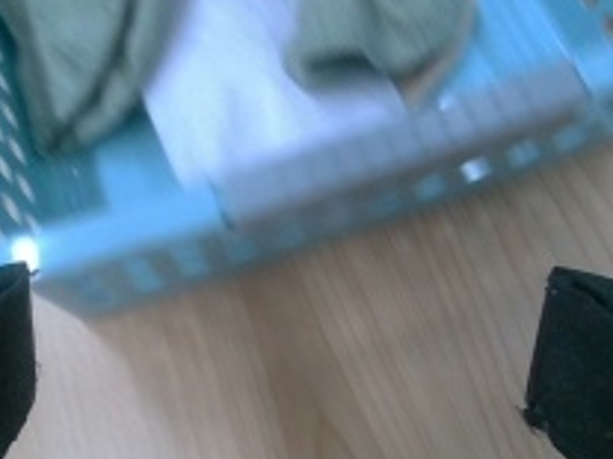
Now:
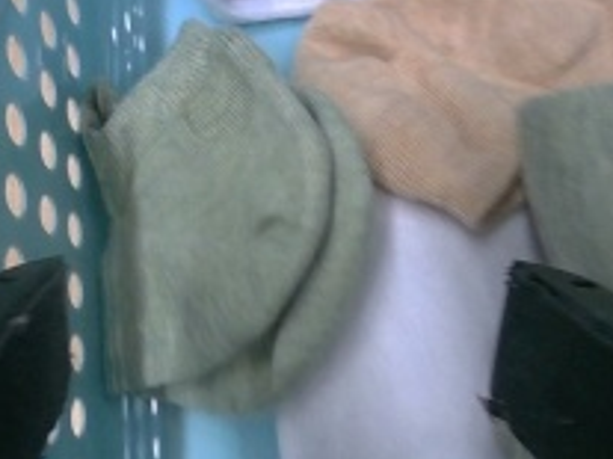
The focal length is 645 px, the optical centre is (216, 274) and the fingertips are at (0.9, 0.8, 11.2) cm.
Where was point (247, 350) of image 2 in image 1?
[112, 59]
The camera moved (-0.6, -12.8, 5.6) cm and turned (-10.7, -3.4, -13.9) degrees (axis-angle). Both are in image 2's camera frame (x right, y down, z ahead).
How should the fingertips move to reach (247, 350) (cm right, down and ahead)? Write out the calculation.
Same point in image 1: (112, 59)
Lens distortion: small
Corrected for the turn = (112, 59) rotated by (10.7, 3.4, 13.9) degrees = (218, -99)
Disparity in y = -99 - 350 = -449 px
Pixels from centre = -99 - 274 = -373 px
Depth = (focal length × move down - pixels from centre × move ahead) / disparity = (645 × (-12.8) - (-373) × 5.6) / (-449) = (-8256 - (-2088.8)) / (-449) = -6167.2 / (-449) = 13.7 cm
Right of the camera = (x - centre x) × depth / focal length = (247 - 216) × 13.7 / 645 = 0.7 cm
Down from the camera = (y - centre y) × depth / focal length = (350 - 274) × 13.7 / 645 = 1.6 cm
Offset = (right, down, depth) - fingertips = (0.7, 1.6, 13.7) - (0.9, 0.8, 11.2) = (-0.2, 0.8, 2.5) cm
Between the fingers? no
